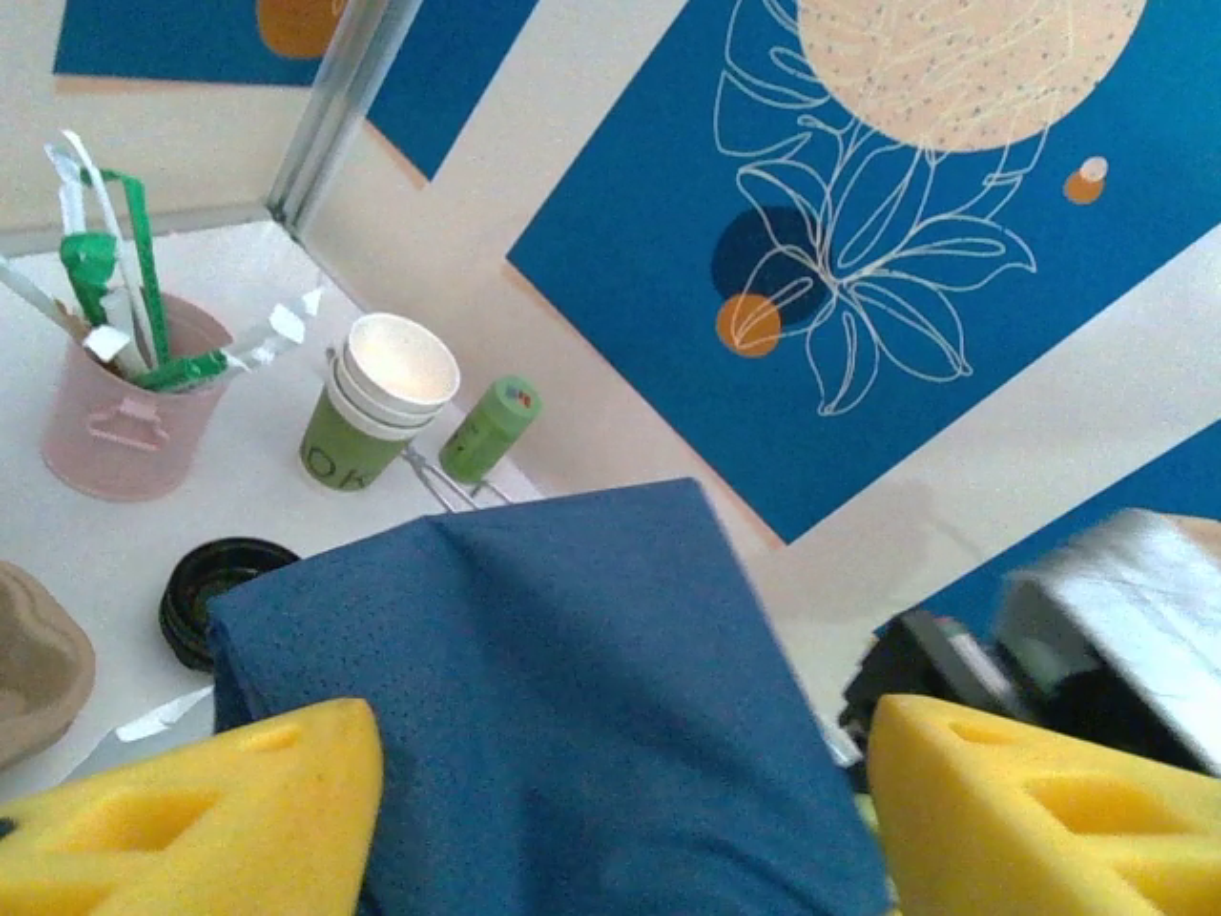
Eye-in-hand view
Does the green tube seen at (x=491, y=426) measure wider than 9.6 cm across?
No.
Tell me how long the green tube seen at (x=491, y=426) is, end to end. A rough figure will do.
Somewhere around 12 cm.
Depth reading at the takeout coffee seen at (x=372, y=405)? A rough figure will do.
The takeout coffee seen at (x=372, y=405) sits about 53 cm away.
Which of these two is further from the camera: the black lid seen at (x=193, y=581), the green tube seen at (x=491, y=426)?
the green tube
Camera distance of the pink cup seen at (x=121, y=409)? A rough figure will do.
Its depth is about 44 cm.
